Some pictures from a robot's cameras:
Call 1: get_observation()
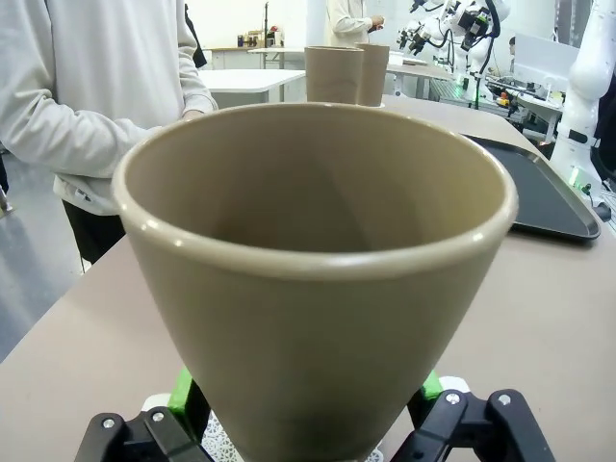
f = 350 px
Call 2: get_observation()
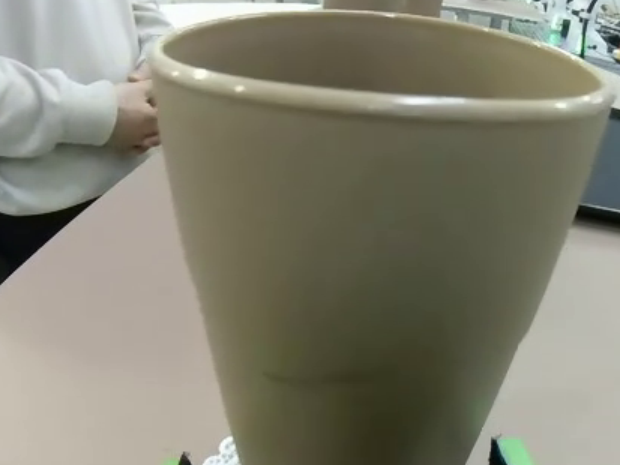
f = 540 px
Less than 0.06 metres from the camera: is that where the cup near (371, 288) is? No.
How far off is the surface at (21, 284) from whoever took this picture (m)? That's 0.306 metres.
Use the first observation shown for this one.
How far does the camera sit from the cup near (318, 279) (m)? Somewhere near 0.056 metres.
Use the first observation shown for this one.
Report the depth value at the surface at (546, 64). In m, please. Roughly 1.754 metres.
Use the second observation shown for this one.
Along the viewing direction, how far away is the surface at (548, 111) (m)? 0.071 metres.
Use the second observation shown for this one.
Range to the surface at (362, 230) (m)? Its depth is about 0.077 metres.
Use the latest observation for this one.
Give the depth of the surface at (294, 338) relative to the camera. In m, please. It's 0.092 metres away.
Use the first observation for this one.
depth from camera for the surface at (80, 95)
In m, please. Maybe 0.419 metres.
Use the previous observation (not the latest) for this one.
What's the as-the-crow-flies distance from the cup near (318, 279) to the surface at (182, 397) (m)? I get 0.079 metres.
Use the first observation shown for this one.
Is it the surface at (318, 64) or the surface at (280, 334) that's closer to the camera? The surface at (280, 334), it seems.
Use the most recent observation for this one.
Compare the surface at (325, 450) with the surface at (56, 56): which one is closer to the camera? It's the surface at (325, 450).
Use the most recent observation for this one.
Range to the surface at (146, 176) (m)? 0.436 metres from the camera.
